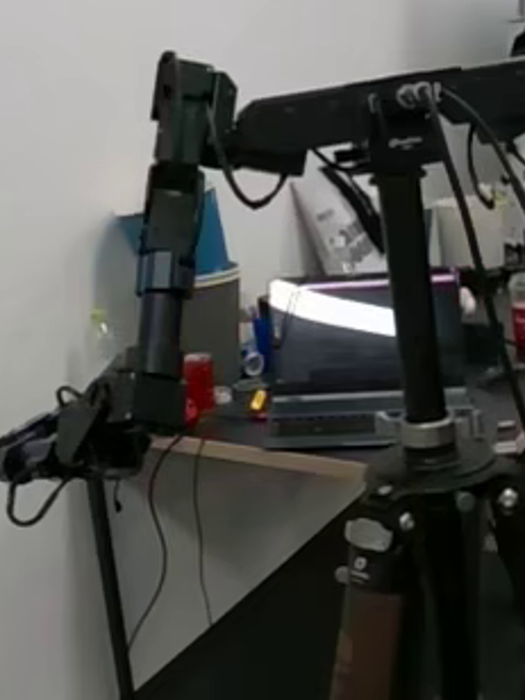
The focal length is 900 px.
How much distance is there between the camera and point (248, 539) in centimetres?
226.7

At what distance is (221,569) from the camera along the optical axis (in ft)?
7.123

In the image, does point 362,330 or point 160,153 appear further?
point 362,330

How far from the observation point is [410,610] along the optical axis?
0.670m

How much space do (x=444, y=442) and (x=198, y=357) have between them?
103.1 cm

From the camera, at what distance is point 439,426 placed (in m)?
0.676

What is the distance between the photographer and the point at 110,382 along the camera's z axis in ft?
1.994

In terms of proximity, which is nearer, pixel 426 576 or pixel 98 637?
pixel 426 576

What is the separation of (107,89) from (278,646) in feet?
4.247

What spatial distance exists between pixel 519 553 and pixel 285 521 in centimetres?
178.8

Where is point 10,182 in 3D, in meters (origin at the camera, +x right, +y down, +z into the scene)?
(-0.442, -0.290, 1.573)

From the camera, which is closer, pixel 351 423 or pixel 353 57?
pixel 351 423

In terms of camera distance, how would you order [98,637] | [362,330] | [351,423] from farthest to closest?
1. [98,637]
2. [362,330]
3. [351,423]

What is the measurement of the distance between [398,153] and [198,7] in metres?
1.520

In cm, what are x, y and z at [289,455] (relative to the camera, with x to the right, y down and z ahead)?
(4.3, 17.2, 143.9)

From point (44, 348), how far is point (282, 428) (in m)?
0.477

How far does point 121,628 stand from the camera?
182.2 cm

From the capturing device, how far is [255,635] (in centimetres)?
212.9

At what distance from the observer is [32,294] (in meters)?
1.630

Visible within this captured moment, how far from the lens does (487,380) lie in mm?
1719

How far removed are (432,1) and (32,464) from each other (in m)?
2.743

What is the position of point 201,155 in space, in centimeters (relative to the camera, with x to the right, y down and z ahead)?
(-4.3, -13.3, 62.6)

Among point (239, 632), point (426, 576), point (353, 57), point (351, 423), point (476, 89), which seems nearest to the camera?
point (476, 89)
